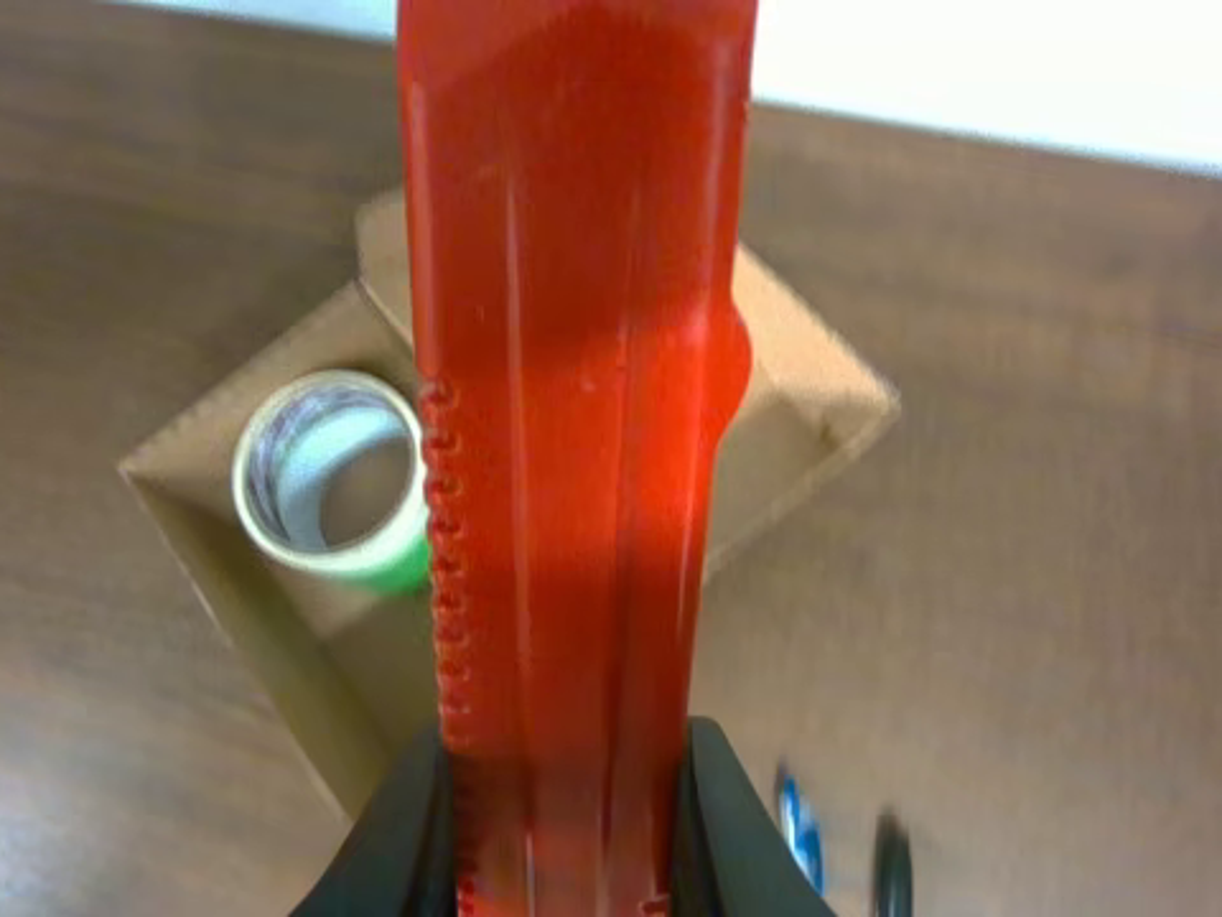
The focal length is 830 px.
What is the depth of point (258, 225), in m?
0.504
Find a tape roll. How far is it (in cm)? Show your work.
Position in the image: (334, 416)
Edges: (329, 370), (329, 576)
Span in the image = 576 − 370 = 206 px
True span ≈ 9.2 cm
Depth = focal length × true span ÷ span in the image = 830 × 9.2 ÷ 206 = 37.1 cm
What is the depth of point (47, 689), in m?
0.433
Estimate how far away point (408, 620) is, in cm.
42.3
